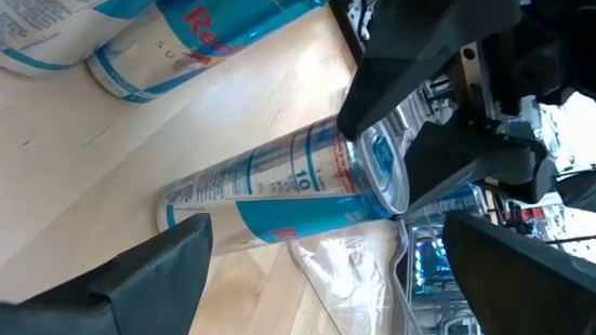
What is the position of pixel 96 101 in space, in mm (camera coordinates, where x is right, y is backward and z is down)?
(-112, -194, -37)

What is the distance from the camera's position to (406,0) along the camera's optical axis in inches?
6.01

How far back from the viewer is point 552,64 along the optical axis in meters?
0.158

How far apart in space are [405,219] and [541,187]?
37.2cm

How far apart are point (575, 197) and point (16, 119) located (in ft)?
10.255

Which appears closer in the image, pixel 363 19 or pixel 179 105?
pixel 179 105

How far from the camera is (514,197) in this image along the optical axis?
0.701ft

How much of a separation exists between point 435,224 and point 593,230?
3262 millimetres

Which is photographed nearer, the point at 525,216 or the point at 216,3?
the point at 216,3

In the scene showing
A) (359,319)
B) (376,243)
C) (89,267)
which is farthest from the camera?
(376,243)

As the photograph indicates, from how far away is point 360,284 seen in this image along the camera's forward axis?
0.418m

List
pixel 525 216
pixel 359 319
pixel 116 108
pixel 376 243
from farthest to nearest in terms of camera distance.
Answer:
1. pixel 525 216
2. pixel 376 243
3. pixel 359 319
4. pixel 116 108

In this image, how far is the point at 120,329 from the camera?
60 millimetres

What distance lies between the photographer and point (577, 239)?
295.2 cm

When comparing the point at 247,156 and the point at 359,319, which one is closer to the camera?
the point at 247,156

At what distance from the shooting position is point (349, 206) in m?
0.148

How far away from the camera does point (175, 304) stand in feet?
0.265

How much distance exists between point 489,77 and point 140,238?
204 mm

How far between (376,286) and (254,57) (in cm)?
31.9

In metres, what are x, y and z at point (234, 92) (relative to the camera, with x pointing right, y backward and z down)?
(-0.055, -0.305, -0.065)

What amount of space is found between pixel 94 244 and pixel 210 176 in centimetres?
6.6

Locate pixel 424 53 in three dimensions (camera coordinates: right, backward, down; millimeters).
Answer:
(48, -135, -43)

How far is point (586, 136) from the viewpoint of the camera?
3401mm
